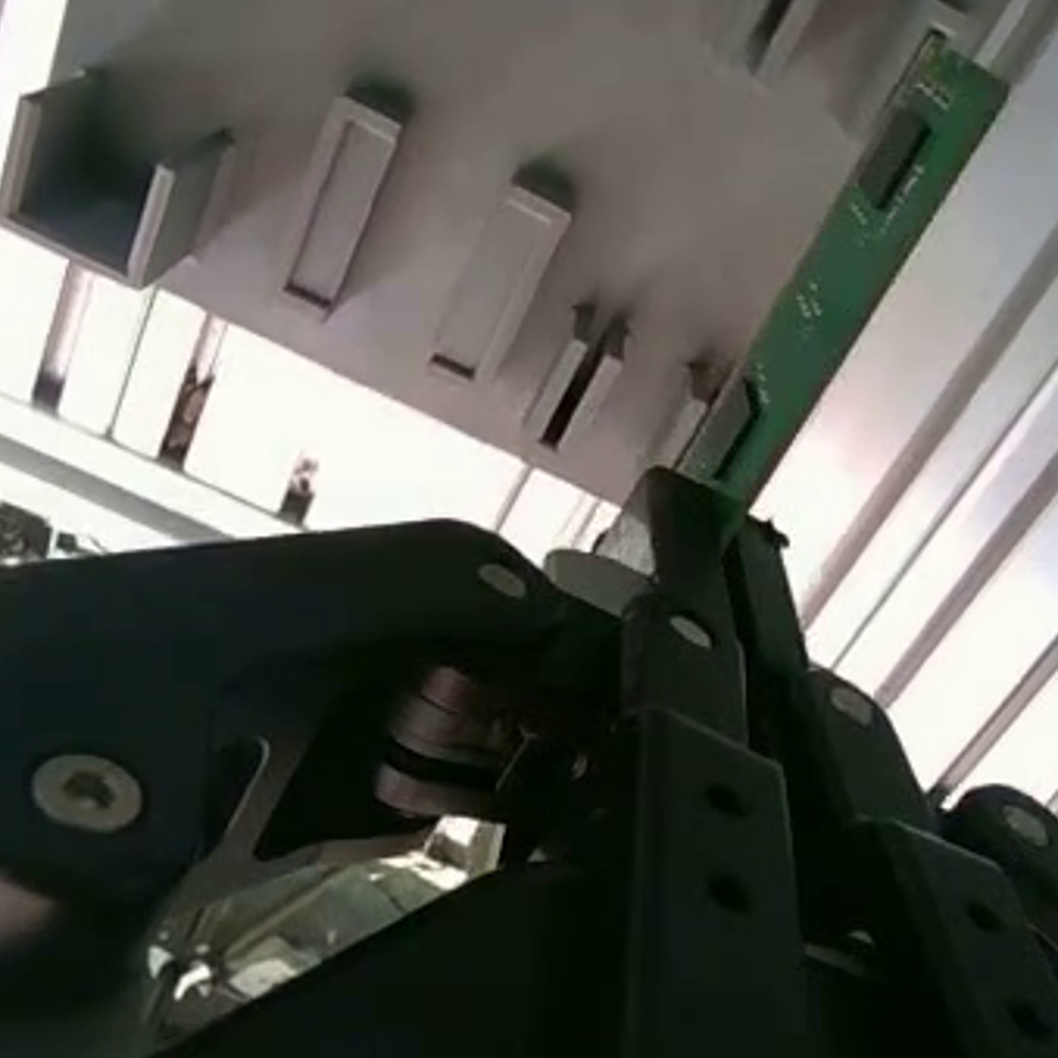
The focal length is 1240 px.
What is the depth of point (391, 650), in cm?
10.4
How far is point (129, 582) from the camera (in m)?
0.09
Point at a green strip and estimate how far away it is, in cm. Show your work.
Position in the image: (944, 104)
Endpoints: (718, 483), (970, 63)
Apparent size = √((970 - 718)² + (483 - 63)²) = 490 px
Physical size ≈ 6.0 cm
Depth = focal length · physical size / apparent size = 1240 · 6.0 / 490 = 15.2 cm
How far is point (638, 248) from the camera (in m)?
0.33
